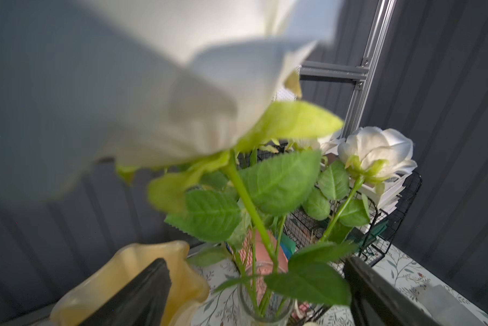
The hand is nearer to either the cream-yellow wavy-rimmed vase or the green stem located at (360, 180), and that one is the green stem.
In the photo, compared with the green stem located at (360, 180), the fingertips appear lower.
